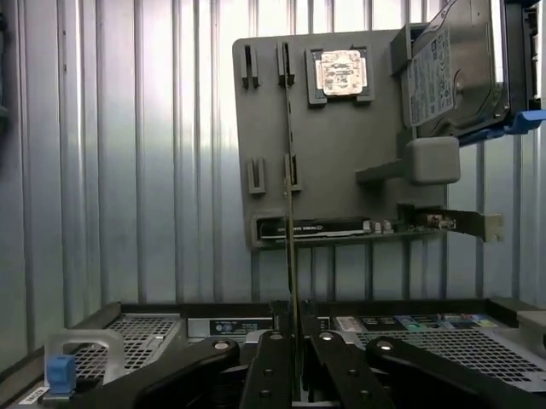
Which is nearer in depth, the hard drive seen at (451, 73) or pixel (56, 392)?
pixel (56, 392)

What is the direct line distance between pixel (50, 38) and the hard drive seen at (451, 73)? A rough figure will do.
~0.38 m

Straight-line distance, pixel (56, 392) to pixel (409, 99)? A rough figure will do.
~0.35 m

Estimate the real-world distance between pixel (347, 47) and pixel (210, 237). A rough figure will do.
~0.24 m

